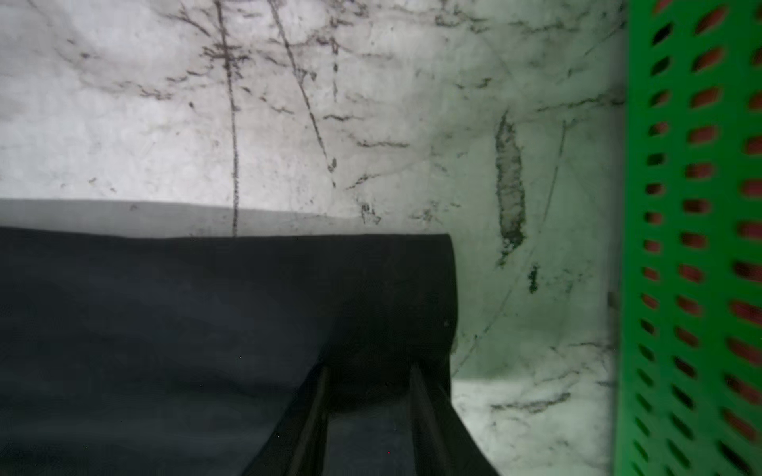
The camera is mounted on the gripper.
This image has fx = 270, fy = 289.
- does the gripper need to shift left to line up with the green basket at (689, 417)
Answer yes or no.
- No.
